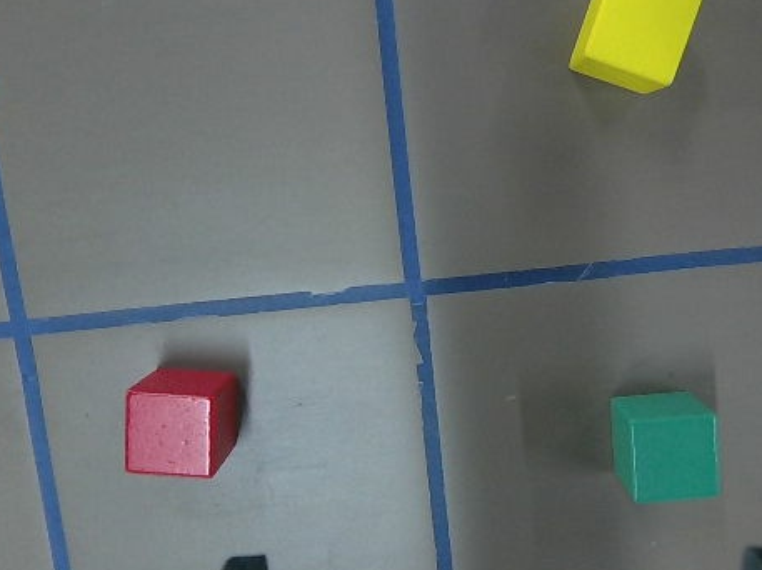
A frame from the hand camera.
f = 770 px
If my eyes are on the red block near (180,414) and I'm where the camera is, should I glance left or right to spot the green block near (666,439)?
Right
Sweeping your gaze from the left side of the picture, which of the green block near (666,439) or the red block near (180,414) would you notice later?
The green block
